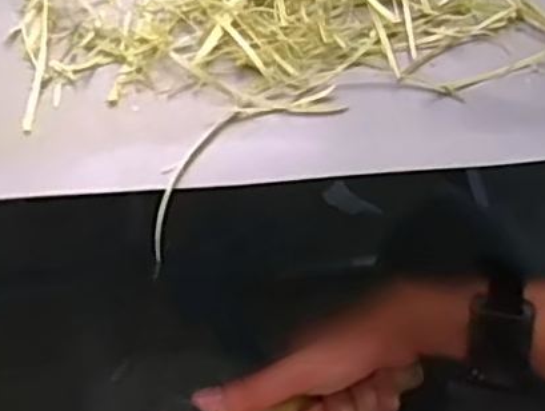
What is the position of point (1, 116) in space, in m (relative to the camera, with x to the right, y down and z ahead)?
(-0.146, -0.048, 0.423)

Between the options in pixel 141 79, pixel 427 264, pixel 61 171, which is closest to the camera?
pixel 61 171

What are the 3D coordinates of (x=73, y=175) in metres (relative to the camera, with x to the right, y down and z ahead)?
(-0.101, -0.016, 0.399)

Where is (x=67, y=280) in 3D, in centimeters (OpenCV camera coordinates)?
(-29.1, 10.5, 113.0)

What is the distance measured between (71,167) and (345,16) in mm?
193

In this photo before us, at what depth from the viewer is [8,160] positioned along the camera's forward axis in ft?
1.325

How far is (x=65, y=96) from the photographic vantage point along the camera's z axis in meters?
0.433

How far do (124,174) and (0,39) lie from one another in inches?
5.04

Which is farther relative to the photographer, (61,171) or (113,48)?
(113,48)

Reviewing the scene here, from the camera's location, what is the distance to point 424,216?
91.3 cm

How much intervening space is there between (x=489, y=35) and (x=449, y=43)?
1.02 inches

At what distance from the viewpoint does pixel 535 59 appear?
0.465 metres

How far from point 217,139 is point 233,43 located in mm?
71

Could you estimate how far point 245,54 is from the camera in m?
0.446

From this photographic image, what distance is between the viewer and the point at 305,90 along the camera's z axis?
17.48 inches

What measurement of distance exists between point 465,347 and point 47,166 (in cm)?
26.7

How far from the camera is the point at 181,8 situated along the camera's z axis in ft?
1.535

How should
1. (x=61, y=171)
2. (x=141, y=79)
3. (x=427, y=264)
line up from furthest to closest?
(x=427, y=264), (x=141, y=79), (x=61, y=171)

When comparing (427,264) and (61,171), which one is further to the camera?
(427,264)

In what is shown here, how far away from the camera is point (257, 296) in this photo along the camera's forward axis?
97.4 cm

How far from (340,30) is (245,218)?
0.510 m

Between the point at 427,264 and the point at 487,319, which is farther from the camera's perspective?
the point at 427,264

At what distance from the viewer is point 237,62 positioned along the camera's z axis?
0.450 m
